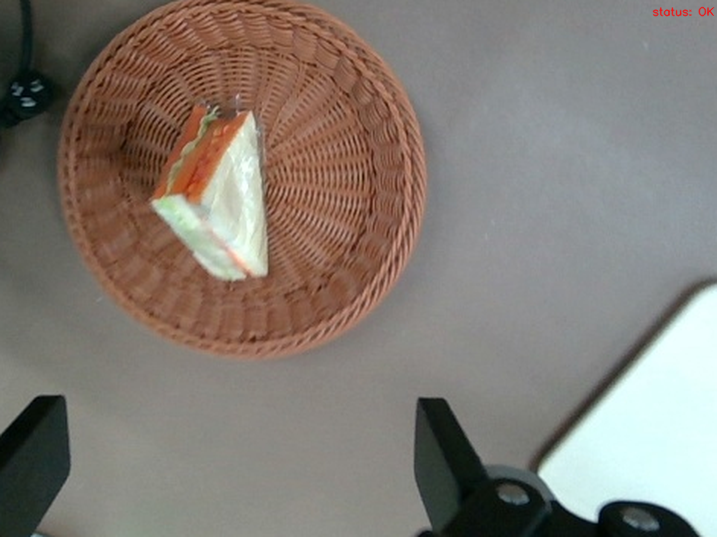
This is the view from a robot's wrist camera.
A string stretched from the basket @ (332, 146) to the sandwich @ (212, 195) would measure 13.5cm.
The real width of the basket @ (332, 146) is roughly 28.9cm.
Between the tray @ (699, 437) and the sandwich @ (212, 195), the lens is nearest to the sandwich.
